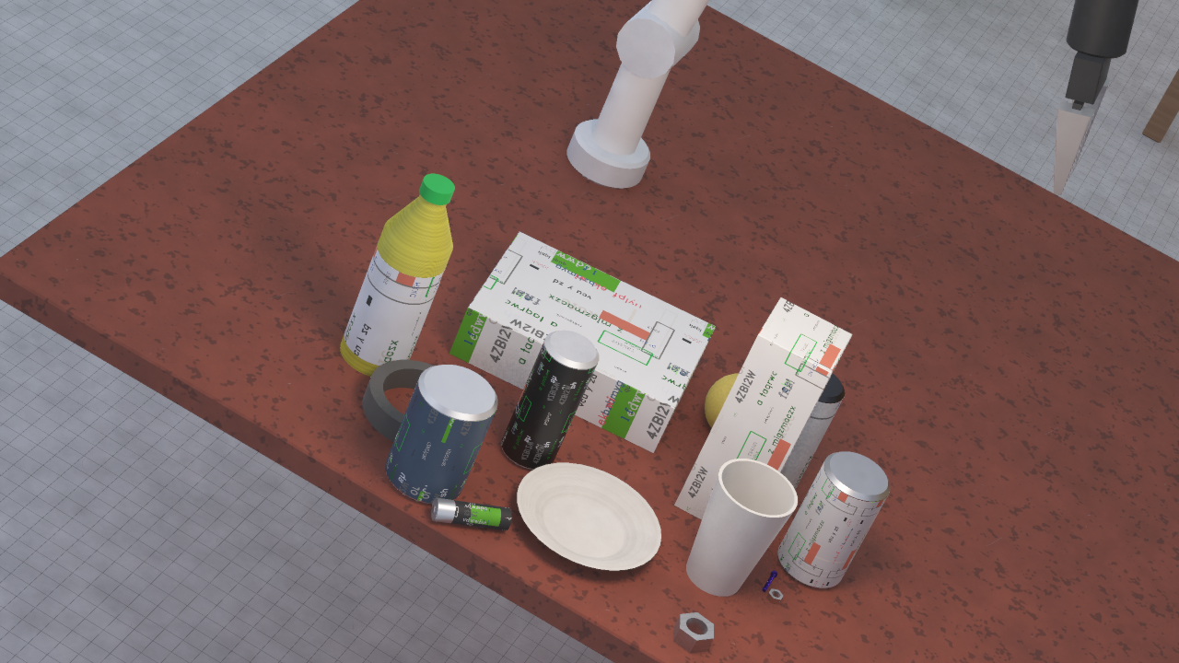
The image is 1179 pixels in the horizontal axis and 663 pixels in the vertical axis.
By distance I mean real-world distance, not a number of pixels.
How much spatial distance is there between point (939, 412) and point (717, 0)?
2091 millimetres

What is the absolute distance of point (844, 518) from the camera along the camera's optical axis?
2.345m

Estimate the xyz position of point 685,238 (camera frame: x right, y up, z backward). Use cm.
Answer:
(10.5, 10.2, -279.7)

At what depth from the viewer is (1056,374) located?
2841mm

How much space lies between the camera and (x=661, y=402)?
244.4 cm

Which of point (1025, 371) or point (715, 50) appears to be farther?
point (715, 50)

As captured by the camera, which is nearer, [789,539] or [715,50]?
[789,539]

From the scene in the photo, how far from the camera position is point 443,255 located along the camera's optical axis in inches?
92.57

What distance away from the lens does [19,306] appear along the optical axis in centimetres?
236.1

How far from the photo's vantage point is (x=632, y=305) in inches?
100.52

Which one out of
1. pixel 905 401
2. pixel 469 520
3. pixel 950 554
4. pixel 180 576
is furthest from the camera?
pixel 180 576

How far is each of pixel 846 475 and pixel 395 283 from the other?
0.449 m

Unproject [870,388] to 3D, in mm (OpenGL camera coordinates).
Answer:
(296, -60, -2694)

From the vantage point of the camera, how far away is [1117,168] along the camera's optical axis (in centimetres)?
470.0

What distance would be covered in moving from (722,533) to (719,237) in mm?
598

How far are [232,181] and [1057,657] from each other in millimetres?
941

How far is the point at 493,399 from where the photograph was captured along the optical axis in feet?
7.457
